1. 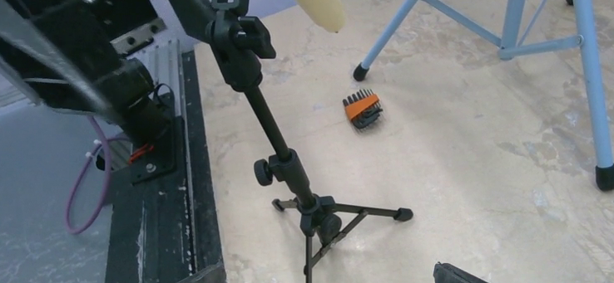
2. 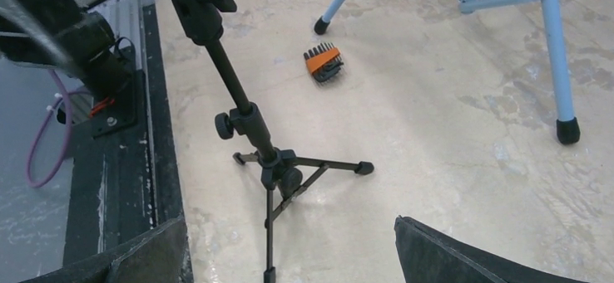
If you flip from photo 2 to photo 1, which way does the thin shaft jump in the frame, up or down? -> Down.
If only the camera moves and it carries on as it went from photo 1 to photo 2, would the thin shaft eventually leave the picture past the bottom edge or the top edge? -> The top edge.
